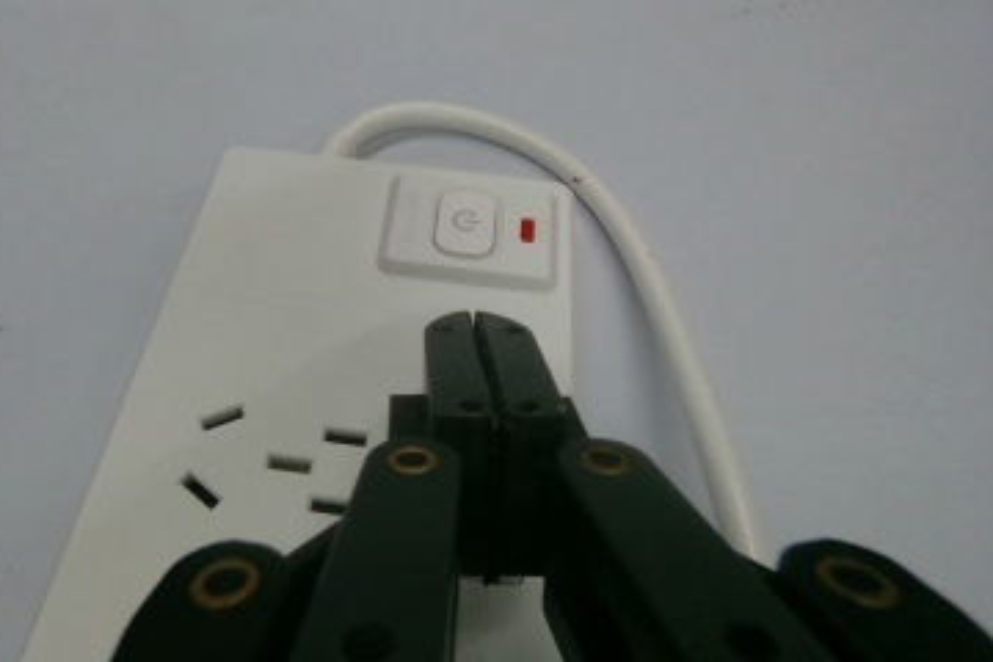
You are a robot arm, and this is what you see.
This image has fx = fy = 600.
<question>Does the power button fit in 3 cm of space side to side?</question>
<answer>yes</answer>
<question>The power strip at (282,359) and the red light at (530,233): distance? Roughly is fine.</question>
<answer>6 cm</answer>
